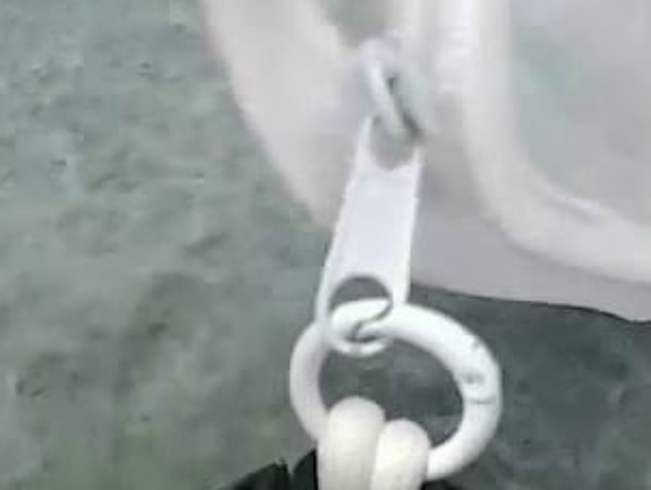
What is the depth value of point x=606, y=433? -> 9.7 inches
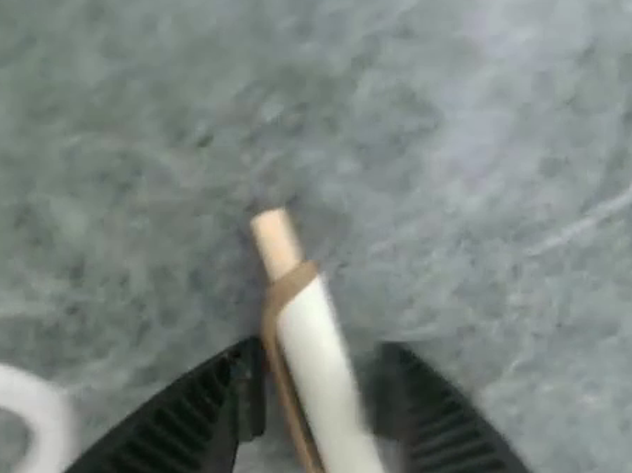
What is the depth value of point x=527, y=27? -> 4.6 inches
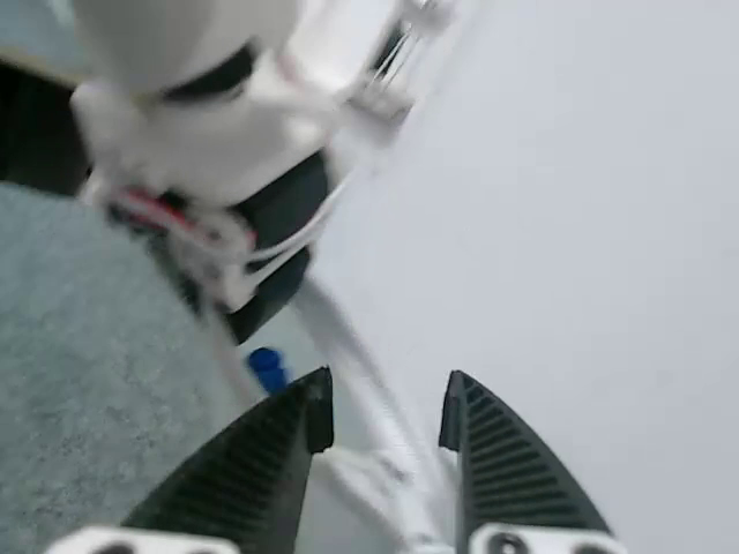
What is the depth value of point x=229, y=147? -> 5.0 inches
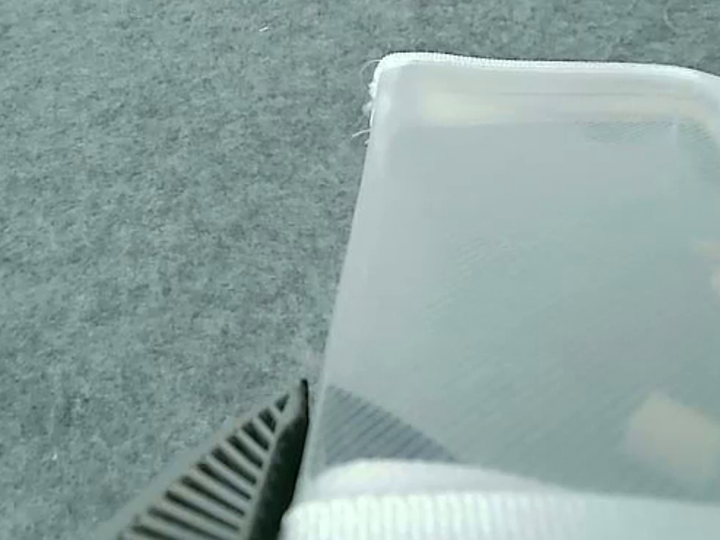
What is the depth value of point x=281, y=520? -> 3.3 inches
